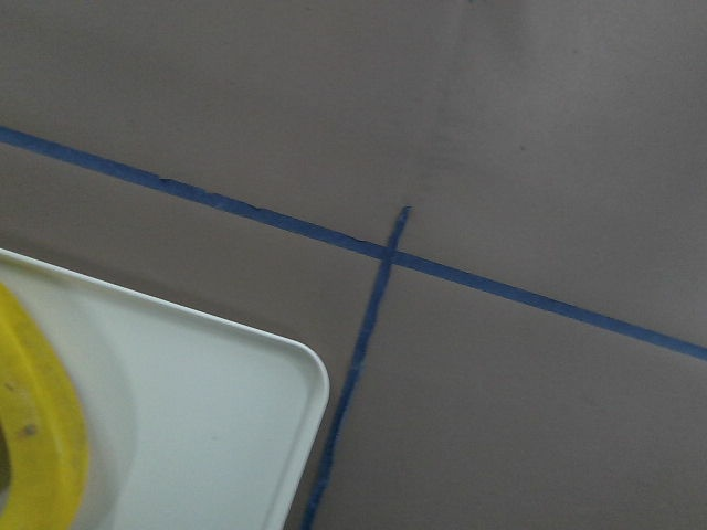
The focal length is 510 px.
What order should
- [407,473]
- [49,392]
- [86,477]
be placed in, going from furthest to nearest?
[407,473], [86,477], [49,392]

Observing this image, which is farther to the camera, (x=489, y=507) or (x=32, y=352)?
(x=489, y=507)

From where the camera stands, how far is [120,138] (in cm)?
34.1

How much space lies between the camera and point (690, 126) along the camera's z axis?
1.423 feet

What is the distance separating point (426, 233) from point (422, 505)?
7.77 inches

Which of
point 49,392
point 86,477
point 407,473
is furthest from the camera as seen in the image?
point 407,473

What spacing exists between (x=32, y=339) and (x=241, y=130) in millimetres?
185

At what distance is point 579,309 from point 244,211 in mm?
267

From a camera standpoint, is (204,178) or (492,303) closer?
(204,178)

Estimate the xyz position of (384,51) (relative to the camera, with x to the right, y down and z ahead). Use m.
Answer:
(0.023, -0.161, 0.381)

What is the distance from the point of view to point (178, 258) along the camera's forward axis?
34.4 centimetres

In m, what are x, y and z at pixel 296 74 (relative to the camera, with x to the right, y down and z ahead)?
(-0.041, -0.138, 0.367)

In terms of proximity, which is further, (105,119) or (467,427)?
(467,427)

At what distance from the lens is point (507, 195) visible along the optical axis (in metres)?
0.396

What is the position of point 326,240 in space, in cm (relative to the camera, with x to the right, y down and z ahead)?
(-2.0, -2.0, 36.5)

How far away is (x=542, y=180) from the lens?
40.3 centimetres

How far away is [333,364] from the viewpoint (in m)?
0.362

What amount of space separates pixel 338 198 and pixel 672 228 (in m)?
0.281

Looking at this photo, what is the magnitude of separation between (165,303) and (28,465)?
0.117m

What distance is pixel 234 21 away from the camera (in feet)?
1.180

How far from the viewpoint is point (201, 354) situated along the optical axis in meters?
0.343

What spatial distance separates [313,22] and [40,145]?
7.99 inches

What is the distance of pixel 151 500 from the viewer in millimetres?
333
